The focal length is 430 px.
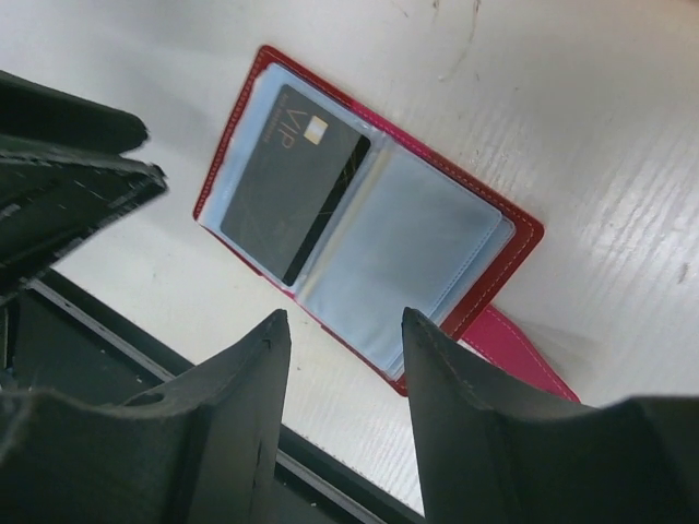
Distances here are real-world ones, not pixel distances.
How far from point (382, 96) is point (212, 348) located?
0.18m

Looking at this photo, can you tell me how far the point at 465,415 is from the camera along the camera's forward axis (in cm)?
7.0

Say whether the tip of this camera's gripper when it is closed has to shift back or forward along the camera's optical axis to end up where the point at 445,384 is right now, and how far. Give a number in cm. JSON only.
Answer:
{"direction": "back", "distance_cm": 6.4}

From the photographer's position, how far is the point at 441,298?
19.1 centimetres

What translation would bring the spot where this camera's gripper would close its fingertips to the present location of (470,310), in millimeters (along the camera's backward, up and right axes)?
(-38, -1, 54)

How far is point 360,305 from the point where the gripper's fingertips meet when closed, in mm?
57

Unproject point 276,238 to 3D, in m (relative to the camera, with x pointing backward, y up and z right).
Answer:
(-0.218, 0.015, -0.038)

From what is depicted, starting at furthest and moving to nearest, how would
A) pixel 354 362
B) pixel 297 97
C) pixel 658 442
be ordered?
pixel 354 362 → pixel 297 97 → pixel 658 442

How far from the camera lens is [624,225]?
0.16 m

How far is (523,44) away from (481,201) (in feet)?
0.20

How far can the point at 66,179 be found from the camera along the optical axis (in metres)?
0.14

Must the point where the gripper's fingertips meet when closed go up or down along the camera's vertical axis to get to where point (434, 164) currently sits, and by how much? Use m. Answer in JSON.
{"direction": "up", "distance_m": 0.062}

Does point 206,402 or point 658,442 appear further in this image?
point 206,402

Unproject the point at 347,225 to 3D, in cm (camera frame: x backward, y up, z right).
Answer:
(-20.0, 2.0, -0.1)

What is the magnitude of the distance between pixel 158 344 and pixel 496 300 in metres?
0.22

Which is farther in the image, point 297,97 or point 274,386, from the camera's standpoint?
point 297,97

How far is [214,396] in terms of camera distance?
7.5cm

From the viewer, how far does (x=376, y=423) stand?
0.23 meters

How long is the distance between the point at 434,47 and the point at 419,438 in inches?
5.97

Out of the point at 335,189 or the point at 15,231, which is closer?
the point at 15,231

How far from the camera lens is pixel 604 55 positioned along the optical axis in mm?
152

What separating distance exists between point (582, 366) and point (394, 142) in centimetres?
12.3

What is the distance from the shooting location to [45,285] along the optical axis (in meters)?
0.34

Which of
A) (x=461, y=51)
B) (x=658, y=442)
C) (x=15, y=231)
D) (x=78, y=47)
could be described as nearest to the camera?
(x=658, y=442)

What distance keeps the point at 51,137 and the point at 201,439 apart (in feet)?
0.55

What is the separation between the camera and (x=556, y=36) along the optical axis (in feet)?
0.52

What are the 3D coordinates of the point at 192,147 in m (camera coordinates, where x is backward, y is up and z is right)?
(-0.241, 0.068, -0.090)
